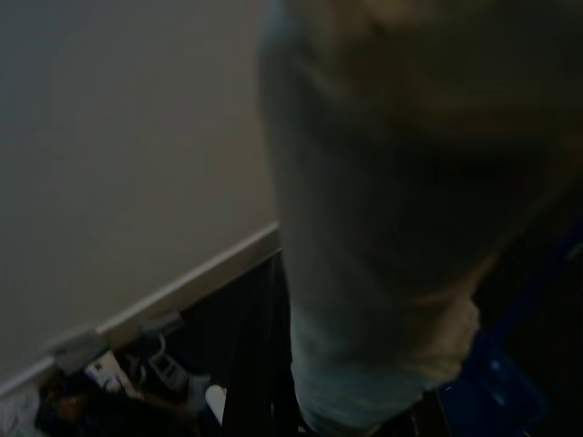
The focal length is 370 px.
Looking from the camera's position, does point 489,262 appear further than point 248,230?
No

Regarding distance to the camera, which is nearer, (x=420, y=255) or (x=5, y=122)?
(x=420, y=255)

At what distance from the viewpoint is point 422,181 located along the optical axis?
0.173ft

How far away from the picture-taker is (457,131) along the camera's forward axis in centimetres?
5.1

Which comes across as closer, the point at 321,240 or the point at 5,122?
the point at 321,240

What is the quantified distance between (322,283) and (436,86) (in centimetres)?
3.5

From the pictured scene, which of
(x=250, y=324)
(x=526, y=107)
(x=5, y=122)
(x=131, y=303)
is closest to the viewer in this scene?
(x=526, y=107)

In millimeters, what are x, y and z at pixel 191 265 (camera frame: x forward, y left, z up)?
(719, 202, -93)

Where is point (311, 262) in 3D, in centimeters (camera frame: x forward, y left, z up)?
(6.3, -0.3, -0.8)

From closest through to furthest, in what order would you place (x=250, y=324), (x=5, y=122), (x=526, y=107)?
(x=526, y=107)
(x=250, y=324)
(x=5, y=122)

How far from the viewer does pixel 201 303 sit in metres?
0.776

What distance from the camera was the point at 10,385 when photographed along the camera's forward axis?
0.630 metres

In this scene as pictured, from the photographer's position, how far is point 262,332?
6.9 centimetres

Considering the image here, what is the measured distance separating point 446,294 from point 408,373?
1.5cm

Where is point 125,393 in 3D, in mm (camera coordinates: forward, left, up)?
(629, 293, -303)

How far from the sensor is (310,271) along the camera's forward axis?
0.209ft

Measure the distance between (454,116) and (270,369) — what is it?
5.0 centimetres

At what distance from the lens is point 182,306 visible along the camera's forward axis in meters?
0.757

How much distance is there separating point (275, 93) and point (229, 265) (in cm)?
72.7

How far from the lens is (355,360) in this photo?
6.1 centimetres

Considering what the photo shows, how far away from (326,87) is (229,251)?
71.5 centimetres

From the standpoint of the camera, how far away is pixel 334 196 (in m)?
0.059

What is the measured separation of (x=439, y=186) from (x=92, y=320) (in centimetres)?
73.8
